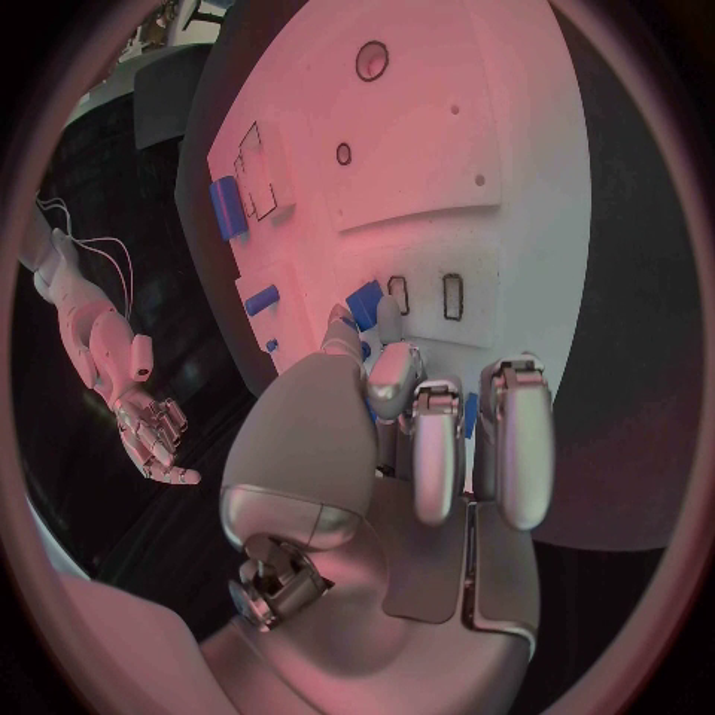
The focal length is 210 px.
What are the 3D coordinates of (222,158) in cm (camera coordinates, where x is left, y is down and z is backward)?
(18.1, -21.1, -17.8)

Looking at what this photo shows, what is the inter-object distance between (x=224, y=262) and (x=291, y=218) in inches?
9.13

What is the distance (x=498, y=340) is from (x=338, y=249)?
0.429 feet

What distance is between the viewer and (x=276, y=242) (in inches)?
7.69

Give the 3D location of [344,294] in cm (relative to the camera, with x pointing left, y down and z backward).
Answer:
(1.4, -4.4, -16.6)

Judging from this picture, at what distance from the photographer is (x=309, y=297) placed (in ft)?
0.673

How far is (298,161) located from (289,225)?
5.1 centimetres

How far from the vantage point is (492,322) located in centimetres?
10.8

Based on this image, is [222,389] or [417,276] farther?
[222,389]

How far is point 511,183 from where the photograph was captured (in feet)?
0.237

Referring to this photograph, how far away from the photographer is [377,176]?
0.106 meters

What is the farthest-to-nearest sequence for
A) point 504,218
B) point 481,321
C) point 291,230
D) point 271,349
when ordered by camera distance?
1. point 271,349
2. point 291,230
3. point 481,321
4. point 504,218

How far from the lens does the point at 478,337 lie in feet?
0.383

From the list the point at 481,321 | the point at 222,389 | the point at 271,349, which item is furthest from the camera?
the point at 222,389

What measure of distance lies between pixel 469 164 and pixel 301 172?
131 mm

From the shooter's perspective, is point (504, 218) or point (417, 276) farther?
point (417, 276)

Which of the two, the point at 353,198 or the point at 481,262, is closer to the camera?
the point at 481,262

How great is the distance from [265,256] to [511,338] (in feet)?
0.833

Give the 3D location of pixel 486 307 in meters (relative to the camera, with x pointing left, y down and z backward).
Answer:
(-0.075, -0.025, -0.106)

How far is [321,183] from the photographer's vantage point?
0.135m

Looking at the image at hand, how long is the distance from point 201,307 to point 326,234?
1.124 meters

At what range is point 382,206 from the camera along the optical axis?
113mm

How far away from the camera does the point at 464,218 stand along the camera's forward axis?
0.096m
